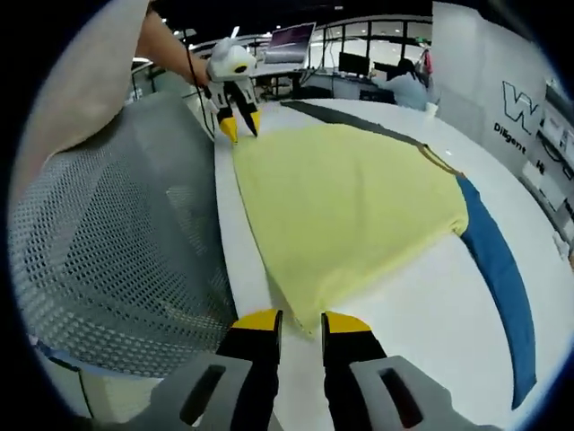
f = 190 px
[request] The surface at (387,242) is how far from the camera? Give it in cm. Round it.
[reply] 18 centimetres.
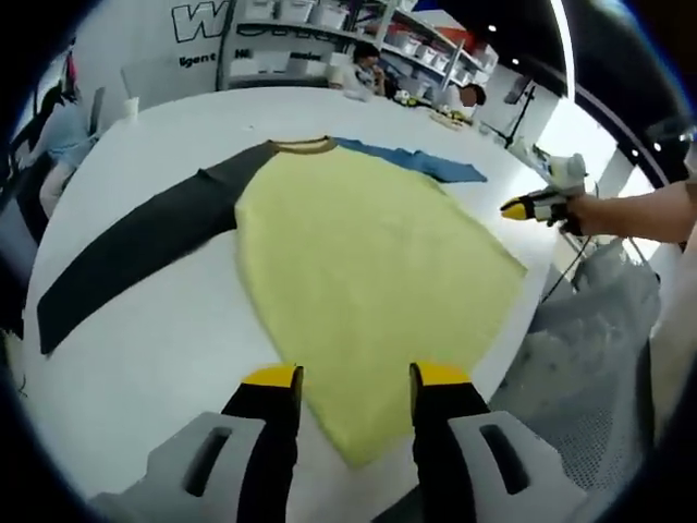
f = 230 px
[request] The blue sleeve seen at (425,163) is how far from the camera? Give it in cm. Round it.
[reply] 46 centimetres.
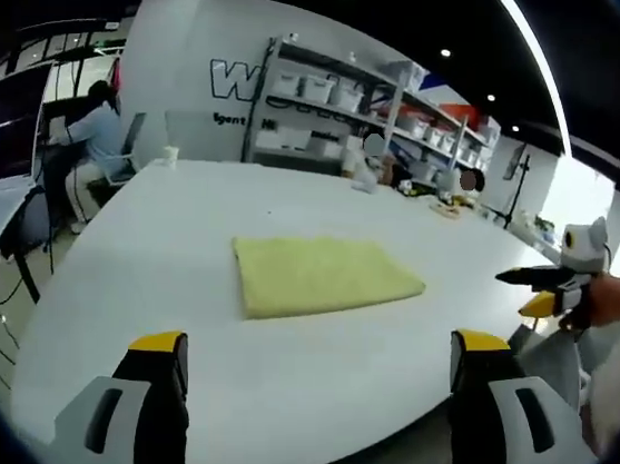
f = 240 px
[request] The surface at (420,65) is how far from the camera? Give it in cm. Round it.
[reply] 282 centimetres.
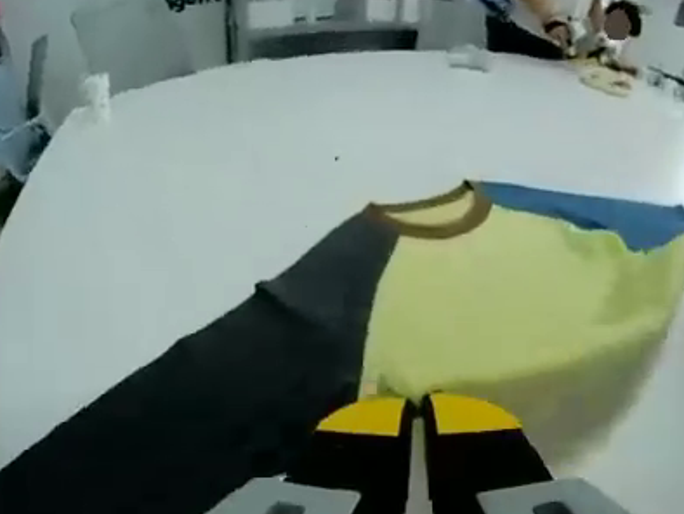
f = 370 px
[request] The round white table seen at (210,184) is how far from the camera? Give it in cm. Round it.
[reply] 40 centimetres.
